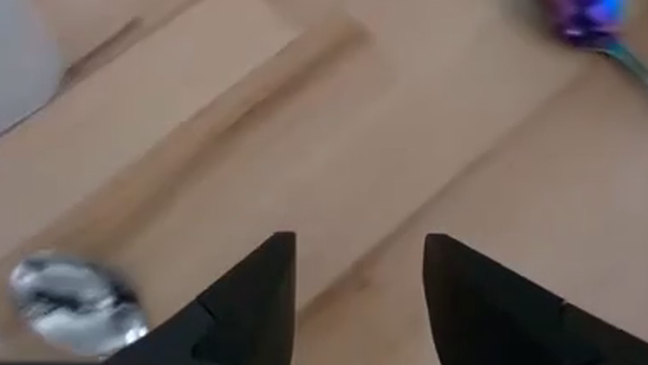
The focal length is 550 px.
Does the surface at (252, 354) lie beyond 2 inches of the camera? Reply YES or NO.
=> YES.
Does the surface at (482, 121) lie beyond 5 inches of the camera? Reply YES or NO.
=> YES.
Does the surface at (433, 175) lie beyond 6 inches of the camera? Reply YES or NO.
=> YES.
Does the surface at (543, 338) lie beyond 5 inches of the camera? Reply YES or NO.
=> NO.
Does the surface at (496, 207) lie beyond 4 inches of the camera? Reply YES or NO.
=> YES.
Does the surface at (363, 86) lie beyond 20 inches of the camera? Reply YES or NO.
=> NO.
